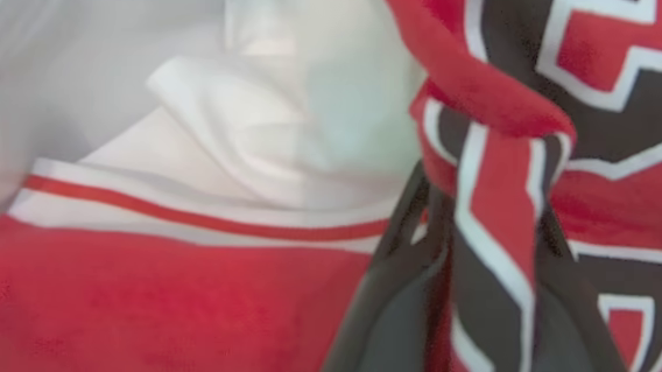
> Where along the depth axis is pixel (34, 173), counting from the camera? In millimeters, please.
approx. 149 mm
> Determine whether pixel (18, 28) is located at a distance greater than 52 mm from the camera. Write 1 for yes and 0 for no.
1
> Checking: how far is pixel (249, 53) from my camera right now? In millimeters, please.
approx. 152 mm
> If I'm looking through this camera, how far away is pixel (594, 362)? In millimeters, please.
approx. 64 mm
> From the camera, how far is pixel (155, 163)? In millimeters, please.
approx. 152 mm
